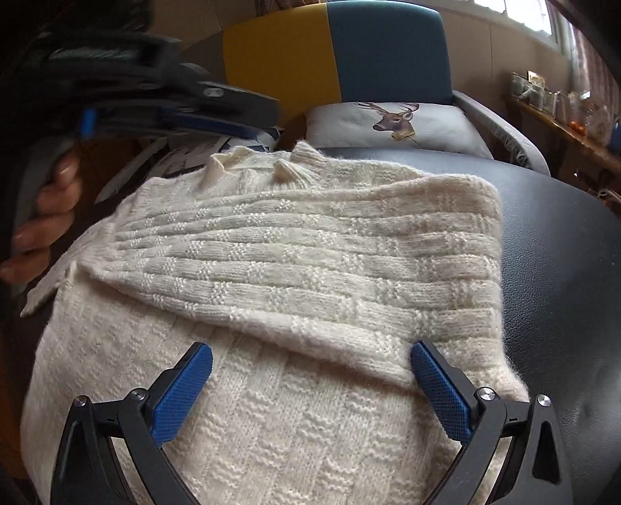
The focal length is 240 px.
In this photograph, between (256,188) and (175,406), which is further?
(256,188)

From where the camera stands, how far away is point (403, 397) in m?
0.10

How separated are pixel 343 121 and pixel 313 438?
65.5 cm

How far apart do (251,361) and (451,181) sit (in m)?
0.17

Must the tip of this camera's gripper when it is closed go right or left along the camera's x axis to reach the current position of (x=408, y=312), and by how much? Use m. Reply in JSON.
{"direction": "right", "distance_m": 0.054}

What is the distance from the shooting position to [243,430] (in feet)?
0.33

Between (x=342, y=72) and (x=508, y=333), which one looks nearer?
(x=508, y=333)

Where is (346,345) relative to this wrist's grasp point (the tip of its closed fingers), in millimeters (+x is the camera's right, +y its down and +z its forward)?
(17, -1, -18)

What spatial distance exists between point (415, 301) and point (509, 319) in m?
0.08

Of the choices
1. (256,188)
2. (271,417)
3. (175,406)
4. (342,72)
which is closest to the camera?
(175,406)

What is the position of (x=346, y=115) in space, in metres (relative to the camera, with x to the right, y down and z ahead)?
(0.102, -0.422, 0.544)

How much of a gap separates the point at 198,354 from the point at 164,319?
77mm

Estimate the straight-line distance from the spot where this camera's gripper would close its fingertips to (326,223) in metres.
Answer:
0.08

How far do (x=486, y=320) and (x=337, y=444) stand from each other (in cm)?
9.8

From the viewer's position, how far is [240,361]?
125 millimetres

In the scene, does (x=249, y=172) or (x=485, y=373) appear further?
(x=249, y=172)

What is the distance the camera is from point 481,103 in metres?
0.69

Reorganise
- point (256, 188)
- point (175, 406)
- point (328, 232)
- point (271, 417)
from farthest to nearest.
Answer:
point (256, 188) → point (328, 232) → point (271, 417) → point (175, 406)

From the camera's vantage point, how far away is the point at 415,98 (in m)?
0.56

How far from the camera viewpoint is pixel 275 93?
0.66 meters

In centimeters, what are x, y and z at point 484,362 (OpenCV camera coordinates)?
(8.9, 4.6, 9.2)

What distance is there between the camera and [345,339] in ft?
0.37

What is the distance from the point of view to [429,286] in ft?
0.41

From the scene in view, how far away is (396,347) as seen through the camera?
0.369 ft

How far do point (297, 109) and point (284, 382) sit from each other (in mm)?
850

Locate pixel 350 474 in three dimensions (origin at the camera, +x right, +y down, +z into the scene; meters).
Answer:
(0.019, 0.093, 0.080)

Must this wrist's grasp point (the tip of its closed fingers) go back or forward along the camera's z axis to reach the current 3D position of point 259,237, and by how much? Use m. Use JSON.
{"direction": "forward", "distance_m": 0.036}
